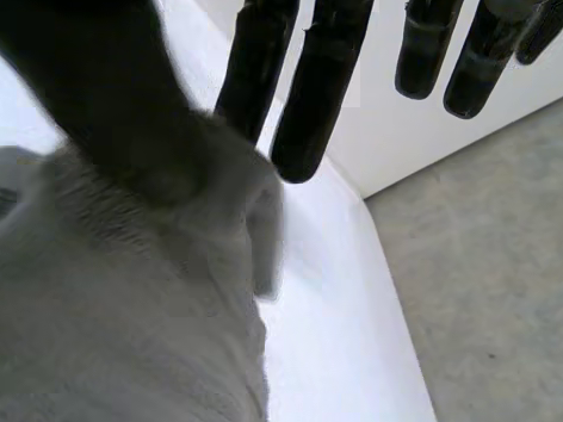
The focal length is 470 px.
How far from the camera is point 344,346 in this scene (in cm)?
48.6

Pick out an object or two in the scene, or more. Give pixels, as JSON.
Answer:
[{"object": "towel", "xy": [80, 390]}]

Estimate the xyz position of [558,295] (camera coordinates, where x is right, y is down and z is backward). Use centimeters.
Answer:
(37.4, 11.4, -62.9)

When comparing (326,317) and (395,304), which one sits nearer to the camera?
(326,317)

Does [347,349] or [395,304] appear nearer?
[347,349]

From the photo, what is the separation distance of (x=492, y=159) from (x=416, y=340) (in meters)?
0.34

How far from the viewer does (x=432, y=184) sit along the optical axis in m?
0.85

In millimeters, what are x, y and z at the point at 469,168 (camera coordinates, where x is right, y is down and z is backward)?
(328, -74, -820)

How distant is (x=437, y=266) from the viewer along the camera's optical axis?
0.76m

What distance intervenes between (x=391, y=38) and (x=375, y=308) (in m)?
0.38

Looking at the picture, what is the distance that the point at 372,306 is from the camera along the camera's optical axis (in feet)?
2.04

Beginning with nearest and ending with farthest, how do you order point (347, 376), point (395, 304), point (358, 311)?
point (347, 376), point (358, 311), point (395, 304)

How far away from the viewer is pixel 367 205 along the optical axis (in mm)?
903

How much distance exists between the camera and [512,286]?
2.200 feet

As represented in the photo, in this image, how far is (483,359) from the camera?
0.64 m

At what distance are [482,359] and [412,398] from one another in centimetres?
13.0

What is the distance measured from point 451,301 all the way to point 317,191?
0.882 feet

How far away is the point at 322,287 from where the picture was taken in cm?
50.8
